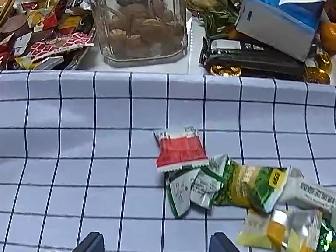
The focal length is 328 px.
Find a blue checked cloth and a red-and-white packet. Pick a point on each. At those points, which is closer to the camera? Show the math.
Blue checked cloth: at (51, 150), depth ≈ 35.7 cm
Red-and-white packet: at (180, 150), depth ≈ 30.6 cm
Comparison: 30.6 < 35.7
Closer to the camera: red-and-white packet
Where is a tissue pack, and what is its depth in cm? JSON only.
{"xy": [282, 6], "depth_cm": 34.5}
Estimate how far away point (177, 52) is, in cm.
42.0
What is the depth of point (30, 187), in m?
0.338
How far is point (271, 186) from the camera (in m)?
0.288
